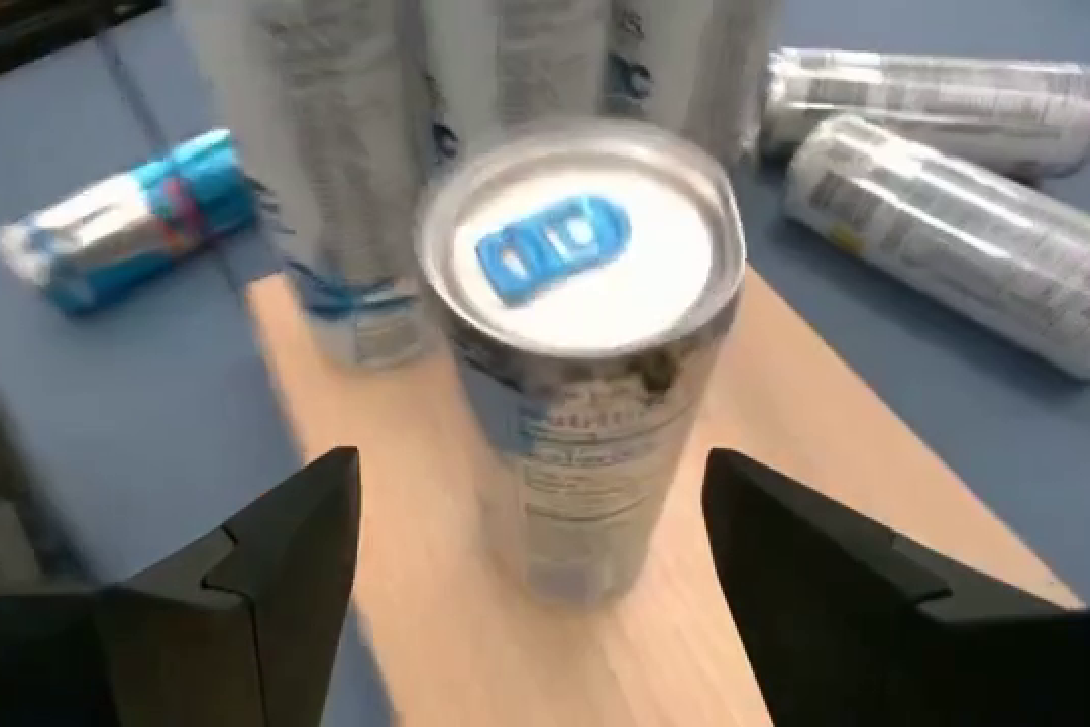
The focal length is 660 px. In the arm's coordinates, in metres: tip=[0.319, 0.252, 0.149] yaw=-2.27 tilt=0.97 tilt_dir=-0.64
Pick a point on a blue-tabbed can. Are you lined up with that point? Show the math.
Blue-tabbed can: at (582, 354)
Where the gripper would land if lowered straight down: (541, 474)
Error right in the image ≈ 0.006 m
Error up in the image ≈ 0.005 m
Image right, in the arm's axes = (cos(yaw), sin(yaw)) = (cos(-2.27), sin(-2.27)) = (-0.644, -0.765)
Image up, in the arm's axes = (-sin(yaw), cos(yaw)) = (0.765, -0.644)
Move = error right × image right + error up × image up = 0.006 × (-0.644, -0.765) + 0.005 × (0.765, -0.644) = (0.000, -0.008) m
New position = tip + move = (0.319, 0.252) + (0.000, -0.008) = (0.319, 0.244) m
Distance to move = √(0.000² + (-0.008)²) = 0.008 m
Lined up (within 0.02 m)? 0.008 < 0.02, so yes
